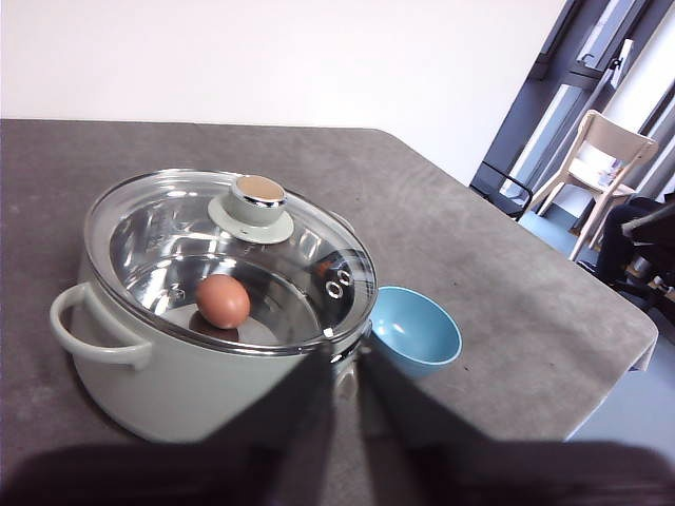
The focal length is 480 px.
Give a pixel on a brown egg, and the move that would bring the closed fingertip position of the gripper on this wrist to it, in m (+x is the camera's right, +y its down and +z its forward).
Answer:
(223, 300), offset (-0.109, 0.015, 0.294)

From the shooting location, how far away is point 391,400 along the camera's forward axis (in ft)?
0.303

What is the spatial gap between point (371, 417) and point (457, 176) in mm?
1748

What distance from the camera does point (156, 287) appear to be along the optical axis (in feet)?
1.447

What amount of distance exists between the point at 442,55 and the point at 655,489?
1343 mm

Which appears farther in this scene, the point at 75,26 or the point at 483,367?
the point at 75,26

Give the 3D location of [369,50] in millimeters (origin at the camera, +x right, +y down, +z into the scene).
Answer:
(55, -460, 1084)

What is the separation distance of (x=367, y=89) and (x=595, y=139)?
2.176 metres

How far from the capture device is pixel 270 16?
2.868 ft

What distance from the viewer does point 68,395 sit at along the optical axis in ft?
1.303

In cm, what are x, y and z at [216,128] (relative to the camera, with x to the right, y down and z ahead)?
(-24.8, -24.3, 92.8)

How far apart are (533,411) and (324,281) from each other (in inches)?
12.12

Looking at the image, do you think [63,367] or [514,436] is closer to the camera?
[63,367]

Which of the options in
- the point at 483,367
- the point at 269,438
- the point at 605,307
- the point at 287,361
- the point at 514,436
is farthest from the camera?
the point at 605,307

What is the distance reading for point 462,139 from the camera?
162.6cm

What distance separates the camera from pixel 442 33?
1.202 metres

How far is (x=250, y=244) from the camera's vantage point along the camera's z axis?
0.375 m

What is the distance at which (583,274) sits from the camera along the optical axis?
0.937 meters
